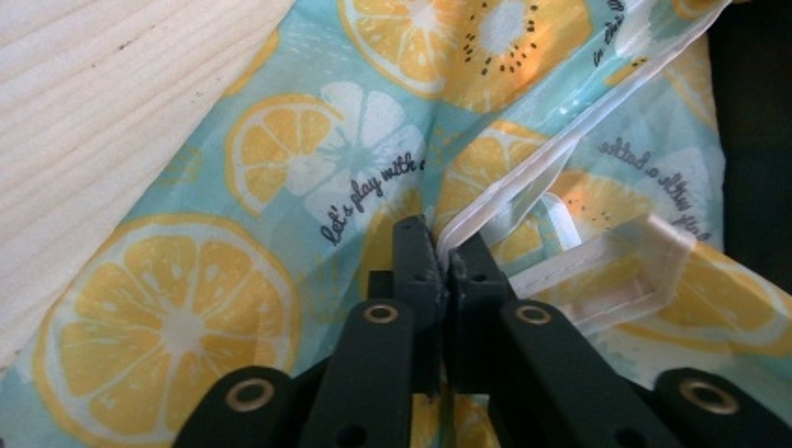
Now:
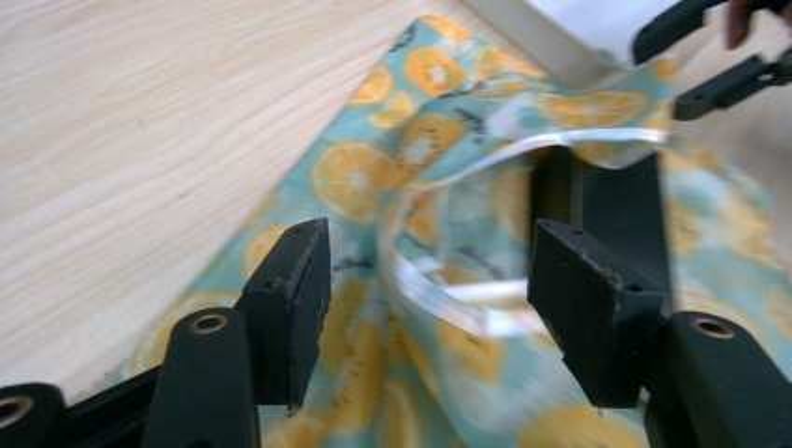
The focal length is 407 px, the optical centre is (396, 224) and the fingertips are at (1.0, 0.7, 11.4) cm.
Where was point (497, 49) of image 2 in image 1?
out of view
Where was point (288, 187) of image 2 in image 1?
[302, 22]
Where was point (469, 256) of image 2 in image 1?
[616, 157]
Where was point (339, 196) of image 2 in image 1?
[389, 44]
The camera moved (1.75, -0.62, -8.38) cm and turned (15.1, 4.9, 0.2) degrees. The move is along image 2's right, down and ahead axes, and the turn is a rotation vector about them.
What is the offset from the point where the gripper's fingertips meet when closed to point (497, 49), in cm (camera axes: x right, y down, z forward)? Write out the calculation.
Same point in image 1: out of view, so can't triangulate
Depth by eye: about 30.1 cm
Right of the camera: about 7.6 cm
Down from the camera: about -13.1 cm
Offset = (right, down, depth) - fingertips = (7.6, -13.1, 30.1) - (1.0, 0.7, 11.4) = (6.6, -13.8, 18.7) cm
Between the fingers? no
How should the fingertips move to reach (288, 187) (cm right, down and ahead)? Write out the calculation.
Same point in image 1: (302, 22)
Lens distortion: small
Corrected for the turn = (302, 22) rotated by (-15.1, -4.9, -0.2) degrees = (274, 140)
Disparity in y = 140 - 187 = -47 px
Pixels from centre = 140 - 224 = -84 px
Depth = (focal length * move down - pixels from centre * move ahead) / disparity = (407 * (-0.62) - (-84) * (-8.38)) / (-47) = (-252.34 - 703.92) / (-47) = -956.26 / (-47) = 20.3 cm
Right of the camera = (x - centre x) * depth / focal length = (288 - 396) * 20.3 / 407 = -5.4 cm
Down from the camera = (y - centre y) * depth / focal length = (187 - 224) * 20.3 / 407 = -1.8 cm
Offset = (right, down, depth) - fingertips = (-5.4, -1.8, 20.3) - (1.0, 0.7, 11.4) = (-6.4, -2.5, 8.9) cm
Between the fingers? no
